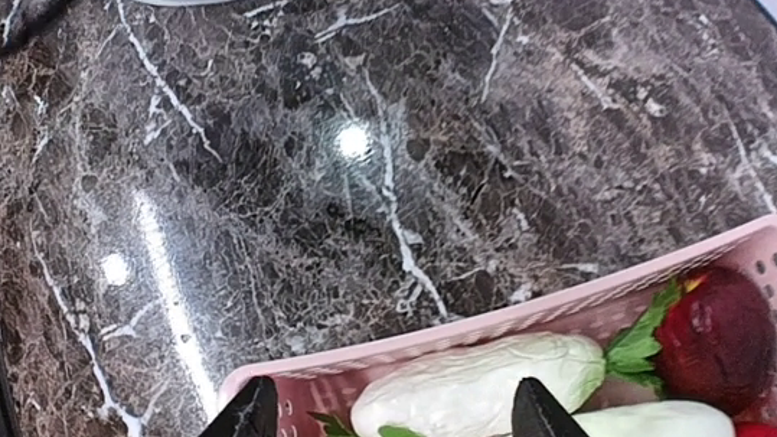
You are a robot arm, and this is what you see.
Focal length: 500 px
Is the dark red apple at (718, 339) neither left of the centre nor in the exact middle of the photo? yes
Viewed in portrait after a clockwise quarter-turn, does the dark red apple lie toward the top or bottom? bottom
